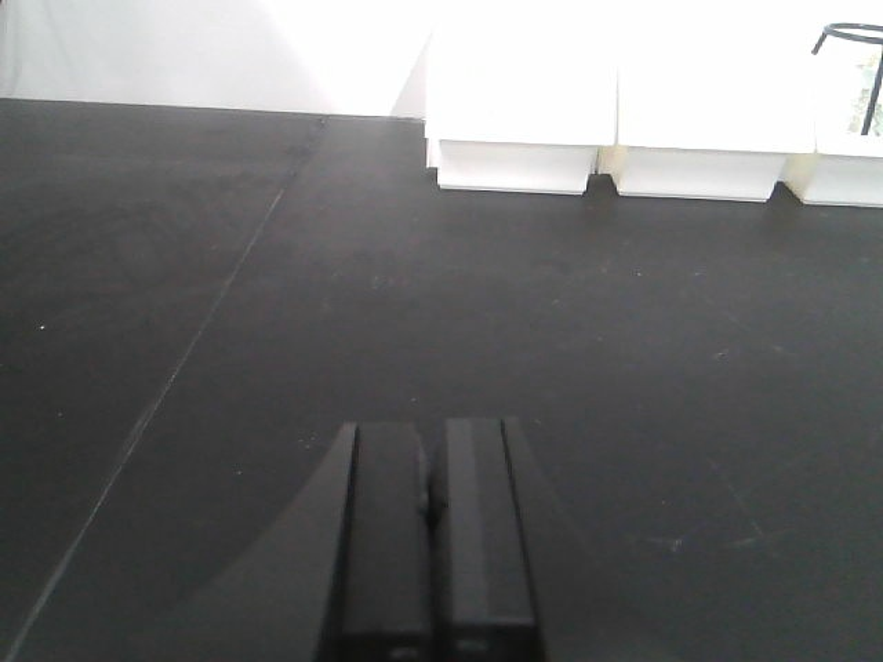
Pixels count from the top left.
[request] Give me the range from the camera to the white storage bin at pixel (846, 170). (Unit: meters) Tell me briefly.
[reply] Close to 0.563 m.
